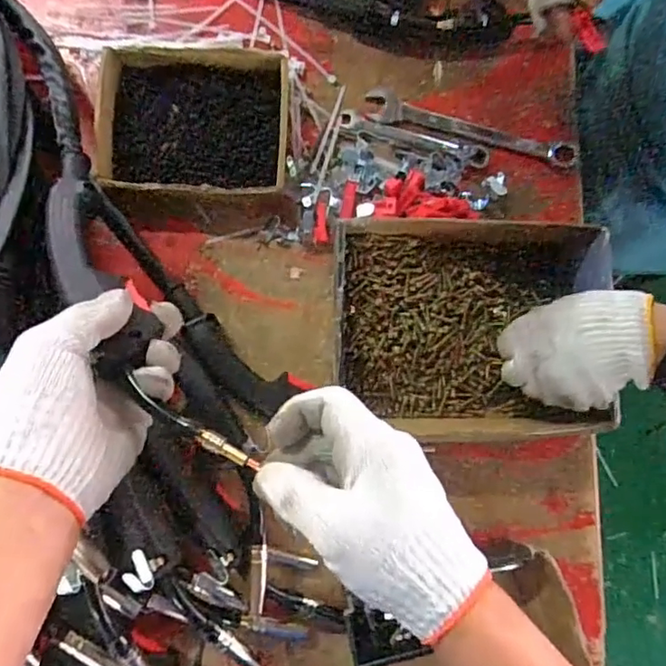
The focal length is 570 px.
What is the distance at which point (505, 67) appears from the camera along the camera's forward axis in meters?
0.615

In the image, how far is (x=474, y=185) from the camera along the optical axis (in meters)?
0.578

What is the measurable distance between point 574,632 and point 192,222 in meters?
0.504

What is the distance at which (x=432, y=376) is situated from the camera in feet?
1.803

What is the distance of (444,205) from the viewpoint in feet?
1.819

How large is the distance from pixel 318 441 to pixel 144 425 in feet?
0.391

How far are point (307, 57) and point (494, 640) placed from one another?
0.541 m

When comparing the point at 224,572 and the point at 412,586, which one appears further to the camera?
the point at 224,572

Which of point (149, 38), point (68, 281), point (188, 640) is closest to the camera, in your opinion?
point (68, 281)

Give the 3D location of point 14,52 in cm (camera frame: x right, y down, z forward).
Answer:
(-28.7, -25.2, 51.7)

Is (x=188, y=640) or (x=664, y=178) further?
(x=664, y=178)

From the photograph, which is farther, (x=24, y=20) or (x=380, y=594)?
(x=24, y=20)

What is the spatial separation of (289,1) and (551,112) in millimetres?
298

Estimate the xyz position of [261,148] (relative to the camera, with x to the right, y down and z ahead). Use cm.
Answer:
(-7.1, -18.2, 56.7)

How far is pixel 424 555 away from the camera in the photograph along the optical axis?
295 mm

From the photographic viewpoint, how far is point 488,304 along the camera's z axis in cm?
56.0

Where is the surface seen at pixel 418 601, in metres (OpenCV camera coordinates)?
(0.043, 0.135, 0.289)

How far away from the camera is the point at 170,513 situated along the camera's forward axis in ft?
1.480

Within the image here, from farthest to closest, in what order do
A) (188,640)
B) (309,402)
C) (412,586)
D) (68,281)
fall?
(188,640) > (68,281) > (309,402) > (412,586)

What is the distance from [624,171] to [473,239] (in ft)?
0.786

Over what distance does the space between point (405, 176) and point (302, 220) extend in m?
0.112

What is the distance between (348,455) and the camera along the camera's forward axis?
316mm

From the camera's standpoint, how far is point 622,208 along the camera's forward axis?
0.666 m
